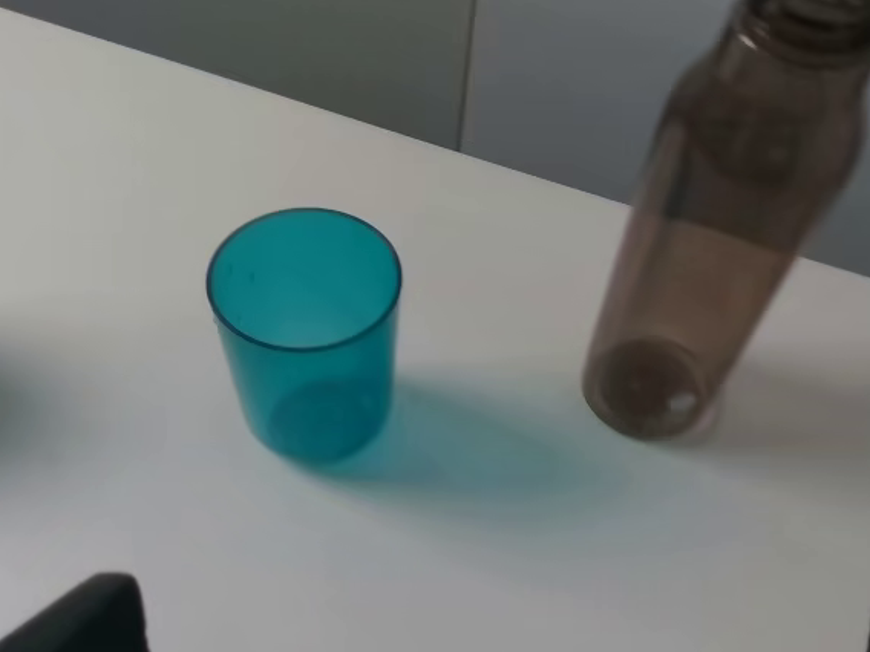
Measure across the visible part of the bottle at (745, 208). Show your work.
Physical size ≈ 6.1 cm
Edge pixels: (643, 175), (810, 230)
Size in the image = sqrt((810 - 643)^2 + (230 - 175)^2) = 176 px
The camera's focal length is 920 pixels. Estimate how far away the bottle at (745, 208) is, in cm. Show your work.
Distance from the camera = focal length * physical size / size in the image = 920 * 6.1 / 176 = 31.9 cm
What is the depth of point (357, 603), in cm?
37.8
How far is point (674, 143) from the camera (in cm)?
31.1
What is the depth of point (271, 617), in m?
0.372
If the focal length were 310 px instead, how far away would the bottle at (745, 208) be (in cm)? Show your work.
Distance from the camera = focal length * physical size / size in the image = 310 * 6.1 / 176 = 10.7 cm
